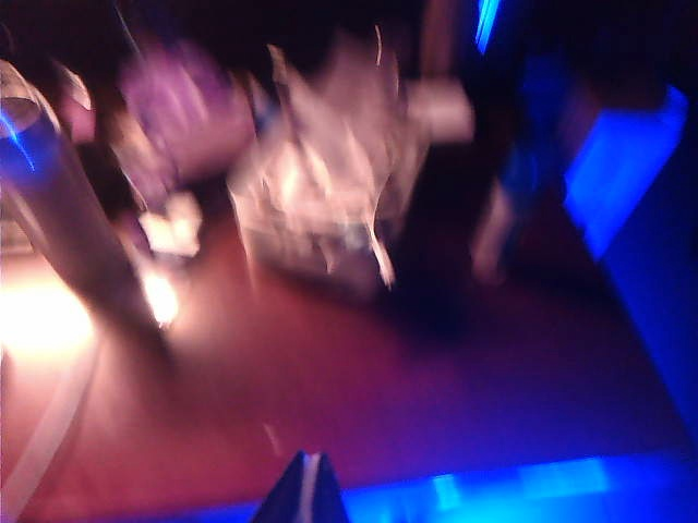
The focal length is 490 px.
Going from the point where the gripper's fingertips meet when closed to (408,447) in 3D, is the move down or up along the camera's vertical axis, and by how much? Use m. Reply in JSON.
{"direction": "down", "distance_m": 0.114}

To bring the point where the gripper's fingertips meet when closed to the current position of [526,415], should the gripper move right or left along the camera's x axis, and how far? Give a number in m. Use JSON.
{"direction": "right", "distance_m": 0.155}

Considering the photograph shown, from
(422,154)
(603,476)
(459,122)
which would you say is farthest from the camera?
(459,122)

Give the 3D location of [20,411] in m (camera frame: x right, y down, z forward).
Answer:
(-0.280, 0.123, 0.411)

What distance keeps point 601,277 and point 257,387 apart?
0.37 metres

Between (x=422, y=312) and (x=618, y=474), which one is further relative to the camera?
(x=422, y=312)

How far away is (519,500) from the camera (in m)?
0.39

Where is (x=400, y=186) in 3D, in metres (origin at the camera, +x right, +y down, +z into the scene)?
(0.042, -0.075, 0.487)

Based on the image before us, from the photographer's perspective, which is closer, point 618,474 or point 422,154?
point 618,474

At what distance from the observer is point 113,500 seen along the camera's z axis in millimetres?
374

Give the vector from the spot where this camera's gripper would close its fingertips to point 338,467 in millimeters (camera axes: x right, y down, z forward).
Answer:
(-6, 126, 302)

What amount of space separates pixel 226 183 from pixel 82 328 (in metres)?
0.21

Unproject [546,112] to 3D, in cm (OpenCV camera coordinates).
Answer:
(27.7, -22.1, 73.1)

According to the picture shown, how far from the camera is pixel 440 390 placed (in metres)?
0.44

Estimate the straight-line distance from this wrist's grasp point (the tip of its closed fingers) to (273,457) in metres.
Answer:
0.33

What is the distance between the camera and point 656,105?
0.68 m

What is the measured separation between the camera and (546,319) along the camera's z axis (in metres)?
0.49

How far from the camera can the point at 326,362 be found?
0.45 metres

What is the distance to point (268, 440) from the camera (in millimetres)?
407

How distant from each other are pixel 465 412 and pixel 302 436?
0.14m

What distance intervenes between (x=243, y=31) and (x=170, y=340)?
19.57 inches

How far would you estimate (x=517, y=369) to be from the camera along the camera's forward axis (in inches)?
17.95

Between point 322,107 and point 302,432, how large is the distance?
35.5 cm

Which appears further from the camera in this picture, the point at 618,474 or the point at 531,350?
the point at 531,350

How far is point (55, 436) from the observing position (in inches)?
15.76

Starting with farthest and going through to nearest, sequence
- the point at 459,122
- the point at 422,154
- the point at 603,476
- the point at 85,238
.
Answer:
the point at 459,122 → the point at 422,154 → the point at 85,238 → the point at 603,476

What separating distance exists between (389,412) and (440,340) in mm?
87
